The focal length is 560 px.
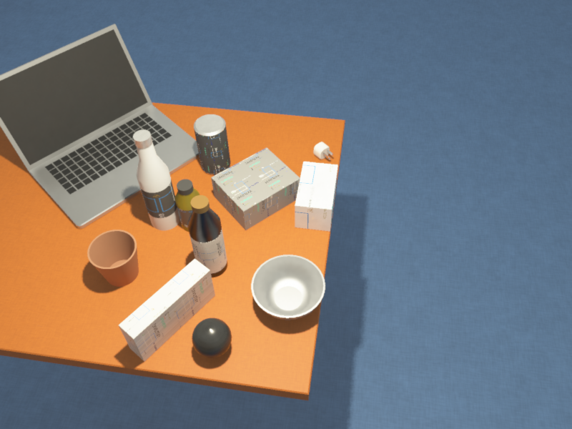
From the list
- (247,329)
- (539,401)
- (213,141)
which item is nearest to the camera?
(247,329)

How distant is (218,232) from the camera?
3.184 ft

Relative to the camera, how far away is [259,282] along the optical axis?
101.1 centimetres

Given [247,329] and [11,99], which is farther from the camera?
[11,99]

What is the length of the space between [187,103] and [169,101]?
88 mm

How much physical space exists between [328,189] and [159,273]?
1.201ft

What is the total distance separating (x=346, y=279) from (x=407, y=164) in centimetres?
64.2

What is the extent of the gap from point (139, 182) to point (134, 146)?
26.4 centimetres

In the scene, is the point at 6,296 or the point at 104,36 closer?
the point at 6,296

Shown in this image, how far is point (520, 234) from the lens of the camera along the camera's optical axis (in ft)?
6.916

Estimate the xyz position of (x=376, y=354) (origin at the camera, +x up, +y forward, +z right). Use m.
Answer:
(-0.455, 1.806, 0.293)

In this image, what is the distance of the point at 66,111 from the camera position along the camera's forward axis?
1.242 metres

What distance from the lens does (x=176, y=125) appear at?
131.2 centimetres

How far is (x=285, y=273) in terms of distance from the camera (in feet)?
3.410

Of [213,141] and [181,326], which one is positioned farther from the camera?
[213,141]

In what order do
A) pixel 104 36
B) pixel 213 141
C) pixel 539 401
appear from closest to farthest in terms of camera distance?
pixel 213 141
pixel 104 36
pixel 539 401

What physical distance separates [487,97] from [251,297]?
201.7 cm

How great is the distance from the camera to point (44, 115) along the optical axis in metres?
1.217

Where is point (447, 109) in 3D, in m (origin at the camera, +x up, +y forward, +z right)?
(0.483, 2.569, 0.747)

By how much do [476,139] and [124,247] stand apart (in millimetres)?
1838

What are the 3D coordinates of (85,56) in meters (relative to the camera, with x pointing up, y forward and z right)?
(0.351, 1.240, -0.446)

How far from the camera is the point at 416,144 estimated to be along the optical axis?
242.8cm

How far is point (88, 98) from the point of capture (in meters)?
1.265
